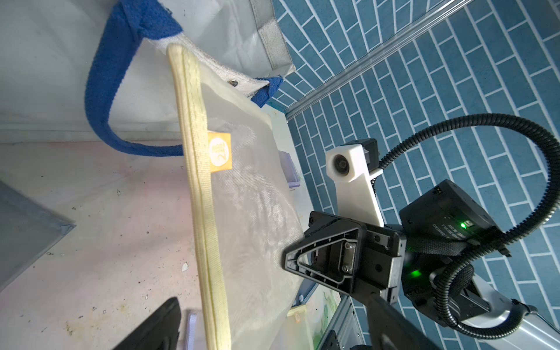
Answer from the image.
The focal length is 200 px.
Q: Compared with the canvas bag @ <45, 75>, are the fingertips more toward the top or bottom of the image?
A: bottom
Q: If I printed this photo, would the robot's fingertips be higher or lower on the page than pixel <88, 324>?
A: higher
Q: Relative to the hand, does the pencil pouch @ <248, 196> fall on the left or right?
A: left
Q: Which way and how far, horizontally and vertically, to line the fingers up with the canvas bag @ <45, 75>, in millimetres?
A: 174 mm left, 91 mm up
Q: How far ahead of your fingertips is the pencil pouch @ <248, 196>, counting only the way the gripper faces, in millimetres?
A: 62 mm
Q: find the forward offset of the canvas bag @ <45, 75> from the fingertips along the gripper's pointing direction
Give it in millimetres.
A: 107 mm
